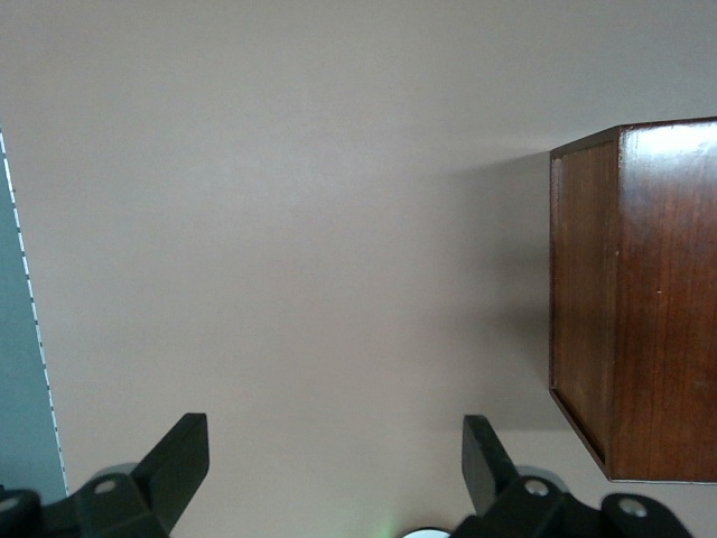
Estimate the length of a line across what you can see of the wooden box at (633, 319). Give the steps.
Physical size: about 33.7 cm
Opposite edges: (633, 124), (633, 479)
Size in the image = 479 - 124 = 355 px
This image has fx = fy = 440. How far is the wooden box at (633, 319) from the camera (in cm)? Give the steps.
Distance from the camera = focal length * physical size / size in the image = 440 * 33.7 / 355 = 41.8 cm
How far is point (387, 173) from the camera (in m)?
0.614
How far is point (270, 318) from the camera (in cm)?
67.4
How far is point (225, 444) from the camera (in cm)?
72.1
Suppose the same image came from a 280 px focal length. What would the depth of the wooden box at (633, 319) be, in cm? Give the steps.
Distance from the camera = focal length * physical size / size in the image = 280 * 33.7 / 355 = 26.6 cm
